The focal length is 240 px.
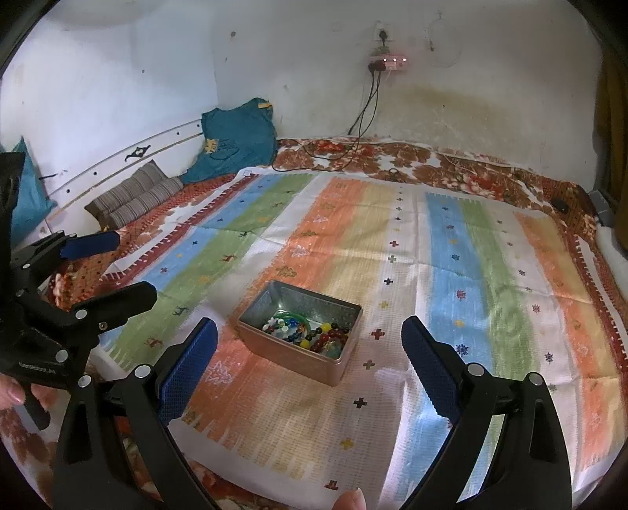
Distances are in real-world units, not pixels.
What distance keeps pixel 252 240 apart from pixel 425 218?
43.1 centimetres

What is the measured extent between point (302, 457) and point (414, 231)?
498 millimetres

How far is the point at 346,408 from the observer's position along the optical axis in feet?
0.799

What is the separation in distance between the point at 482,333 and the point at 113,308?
440mm

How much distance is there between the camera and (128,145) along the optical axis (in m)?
0.743

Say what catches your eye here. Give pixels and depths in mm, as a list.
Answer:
- tin (299, 332): 339 mm

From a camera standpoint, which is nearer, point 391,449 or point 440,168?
point 391,449

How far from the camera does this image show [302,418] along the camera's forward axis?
23.6 centimetres

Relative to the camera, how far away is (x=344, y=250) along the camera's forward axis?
48.8cm

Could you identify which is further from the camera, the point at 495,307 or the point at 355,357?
the point at 495,307

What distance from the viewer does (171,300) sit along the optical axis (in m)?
0.392

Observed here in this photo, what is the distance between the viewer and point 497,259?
0.432 m

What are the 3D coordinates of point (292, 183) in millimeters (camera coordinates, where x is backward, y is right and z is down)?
(-772, -69, -242)

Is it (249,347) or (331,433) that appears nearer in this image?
(331,433)

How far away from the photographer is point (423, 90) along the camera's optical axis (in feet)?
2.470

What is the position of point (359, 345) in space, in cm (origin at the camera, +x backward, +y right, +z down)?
(-32.0, 6.4, 12.5)

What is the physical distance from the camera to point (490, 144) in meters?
0.751

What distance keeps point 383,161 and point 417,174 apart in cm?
15.3
